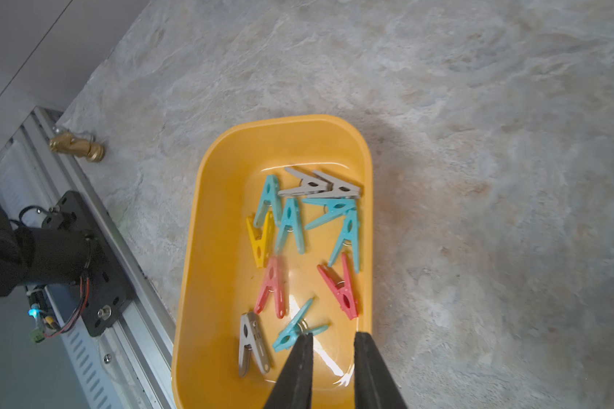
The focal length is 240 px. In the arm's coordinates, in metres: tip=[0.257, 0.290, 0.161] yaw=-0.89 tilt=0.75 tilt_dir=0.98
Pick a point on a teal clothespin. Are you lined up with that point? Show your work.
Teal clothespin: pixel (297, 328)
Where the gripper would land if lowered straight down: (365, 311)
Offset right in the picture: about -0.074 m
Offset up in the picture: about -0.025 m
Picture right, in the arm's axes = (cos(yaw), sin(yaw)) = (cos(-0.89), sin(-0.89)) = (0.629, -0.777)
Picture up, in the arm's axes = (-sin(yaw), cos(yaw)) = (0.777, 0.629)
Move = offset right * picture right + offset up * picture up = -0.074 * (0.629, -0.777) + (-0.025) * (0.777, 0.629) = (-0.066, 0.042) m
Target = tip + move = (0.257, 0.290) + (-0.066, 0.042) = (0.191, 0.332) m
Length of the move = sqrt((-0.066)^2 + 0.042^2) = 0.078 m
Lined up (within 0.02 m)? 0.078 >= 0.02, so no
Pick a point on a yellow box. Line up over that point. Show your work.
Yellow box: pixel (220, 184)
Where the gripper would land if lowered straight down: (365, 311)
Offset right in the picture: about -0.148 m
Offset up in the picture: about 0.103 m
Picture right, in the arm's axes = (cos(yaw), sin(yaw)) = (cos(-0.89), sin(-0.89)) = (0.629, -0.777)
Picture up, in the arm's axes = (-sin(yaw), cos(yaw)) = (0.777, 0.629)
Move = offset right * picture right + offset up * picture up = -0.148 * (0.629, -0.777) + 0.103 * (0.777, 0.629) = (-0.013, 0.180) m
Target = tip + move = (0.257, 0.290) + (-0.013, 0.180) = (0.244, 0.470) m
Length of the move = sqrt((-0.013)^2 + 0.180^2) = 0.180 m
Lined up to begin with (within 0.02 m)? 0.180 >= 0.02, so no
